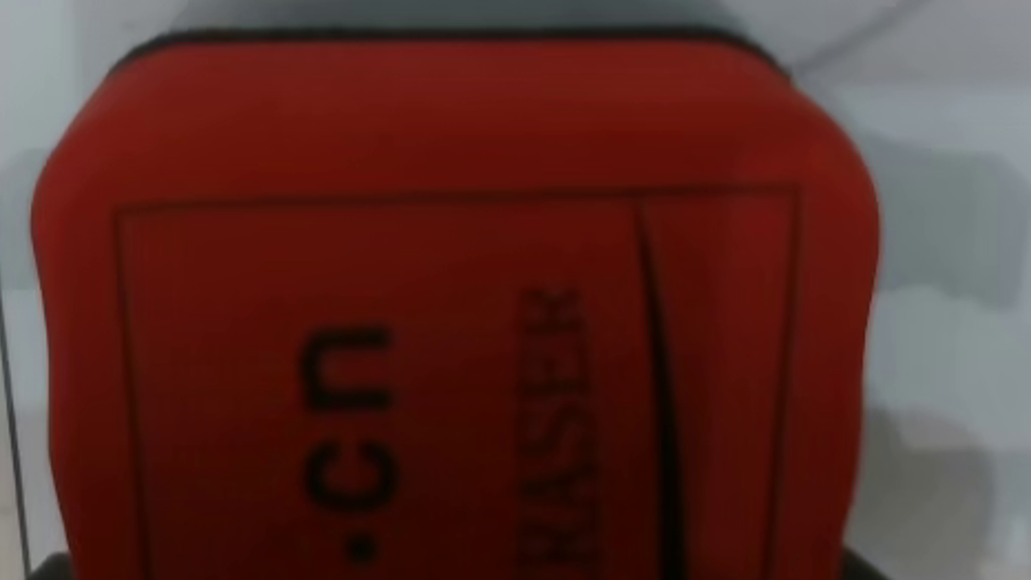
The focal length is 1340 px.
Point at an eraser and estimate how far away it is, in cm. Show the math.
Location: (456, 412)
Endpoints: (51, 411), (859, 411)
Span in the image = 859 - 51 = 808 px
True span ≈ 5.4 cm
Distance from the camera = focal length · true span / span in the image = 1340 · 5.4 / 808 = 9.0 cm
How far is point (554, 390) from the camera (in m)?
0.09
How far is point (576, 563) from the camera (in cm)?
9.2
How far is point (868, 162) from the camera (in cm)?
11.6
